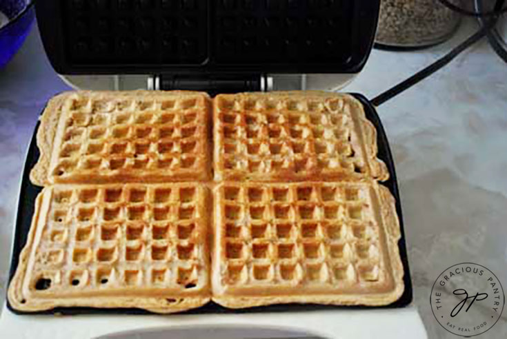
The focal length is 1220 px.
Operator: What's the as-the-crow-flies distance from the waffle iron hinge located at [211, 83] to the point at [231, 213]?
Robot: 13.5 centimetres.
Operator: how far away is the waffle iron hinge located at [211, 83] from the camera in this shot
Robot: 86.4 centimetres.
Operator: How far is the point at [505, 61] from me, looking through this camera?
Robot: 104.1 centimetres.
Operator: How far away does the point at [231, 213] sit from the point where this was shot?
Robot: 76.4 centimetres.
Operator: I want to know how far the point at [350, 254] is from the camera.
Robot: 73.6 centimetres.
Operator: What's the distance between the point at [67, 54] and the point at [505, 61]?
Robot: 39.9 centimetres.
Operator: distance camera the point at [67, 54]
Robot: 83.8 centimetres.
